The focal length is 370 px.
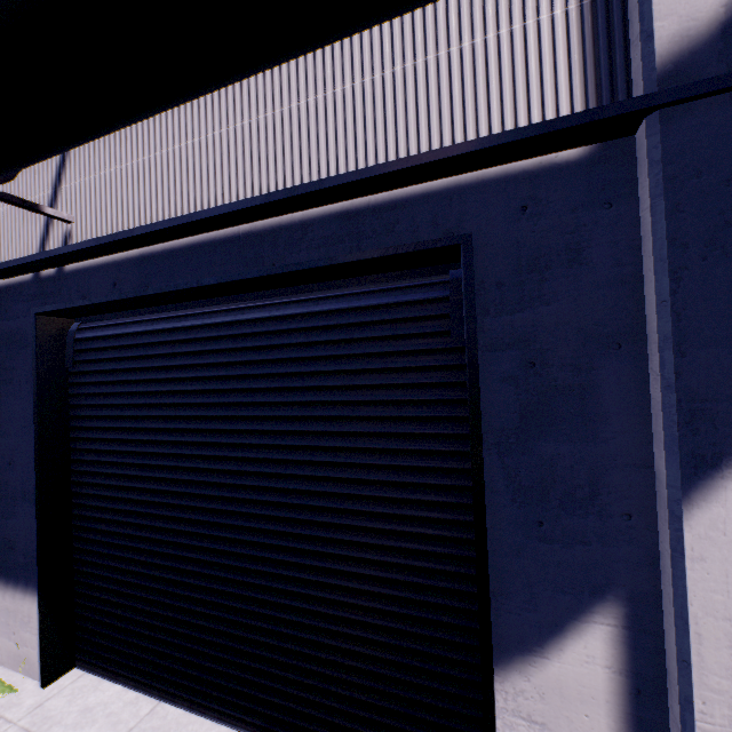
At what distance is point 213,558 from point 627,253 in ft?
14.5

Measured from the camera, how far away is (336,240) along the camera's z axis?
2.96 metres

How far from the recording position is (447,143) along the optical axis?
2641 millimetres

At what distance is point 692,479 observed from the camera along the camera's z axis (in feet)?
6.42

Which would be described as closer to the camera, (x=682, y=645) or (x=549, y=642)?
(x=682, y=645)

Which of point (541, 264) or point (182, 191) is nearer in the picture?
point (541, 264)

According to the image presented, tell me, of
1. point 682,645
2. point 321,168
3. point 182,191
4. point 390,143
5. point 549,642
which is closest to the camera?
point 682,645

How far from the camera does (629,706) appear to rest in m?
2.23

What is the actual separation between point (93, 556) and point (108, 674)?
1374mm

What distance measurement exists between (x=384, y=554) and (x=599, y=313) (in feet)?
8.08

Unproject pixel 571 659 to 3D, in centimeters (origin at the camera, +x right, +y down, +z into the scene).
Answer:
(132, 188, 235)

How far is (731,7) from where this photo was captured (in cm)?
191

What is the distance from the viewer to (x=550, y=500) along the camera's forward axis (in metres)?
2.39

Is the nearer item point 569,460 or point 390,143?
point 569,460

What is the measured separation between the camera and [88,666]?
4473 mm

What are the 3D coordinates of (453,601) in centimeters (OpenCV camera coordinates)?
(69, 186, 290)

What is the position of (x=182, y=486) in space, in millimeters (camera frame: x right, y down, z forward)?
(-1973, 1297, 3934)

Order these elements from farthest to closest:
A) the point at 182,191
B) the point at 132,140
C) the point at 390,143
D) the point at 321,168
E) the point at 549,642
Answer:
the point at 132,140 > the point at 182,191 > the point at 321,168 > the point at 390,143 > the point at 549,642

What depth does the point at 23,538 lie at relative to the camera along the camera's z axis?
4.48 metres

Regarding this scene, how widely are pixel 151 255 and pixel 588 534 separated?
14.5 feet

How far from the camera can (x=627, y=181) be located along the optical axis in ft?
7.37

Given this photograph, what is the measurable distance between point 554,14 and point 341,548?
427 centimetres

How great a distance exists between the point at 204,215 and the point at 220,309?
99cm
